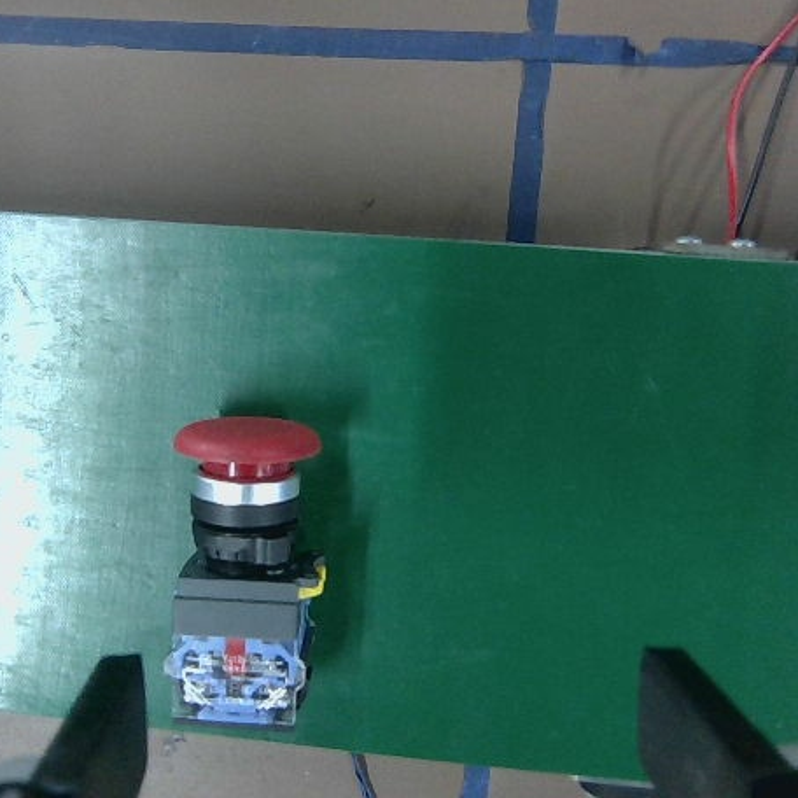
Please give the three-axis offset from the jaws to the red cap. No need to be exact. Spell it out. left: thirty-seven millimetres, up: thirty-four millimetres, forward: fifty-six millimetres
